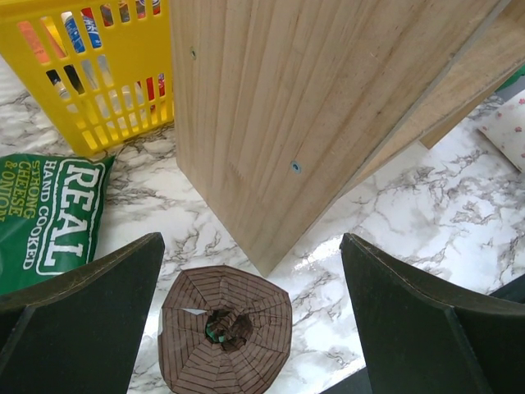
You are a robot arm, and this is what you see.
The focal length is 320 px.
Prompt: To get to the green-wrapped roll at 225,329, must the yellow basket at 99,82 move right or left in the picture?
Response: Right.

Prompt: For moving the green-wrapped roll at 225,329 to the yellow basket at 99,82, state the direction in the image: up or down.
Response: Up.

